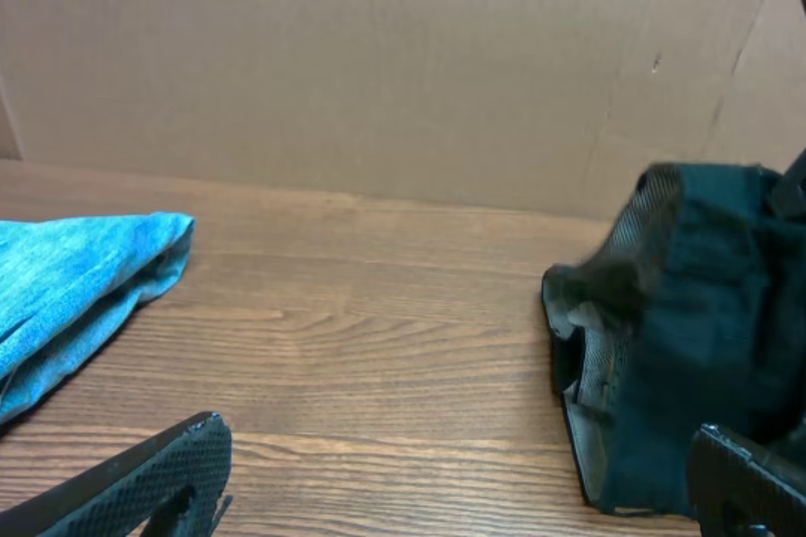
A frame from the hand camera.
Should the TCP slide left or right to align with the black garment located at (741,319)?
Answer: right
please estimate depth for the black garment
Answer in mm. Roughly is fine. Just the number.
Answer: 231
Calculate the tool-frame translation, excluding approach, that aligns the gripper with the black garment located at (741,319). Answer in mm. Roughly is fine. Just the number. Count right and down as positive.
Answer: 133, 51
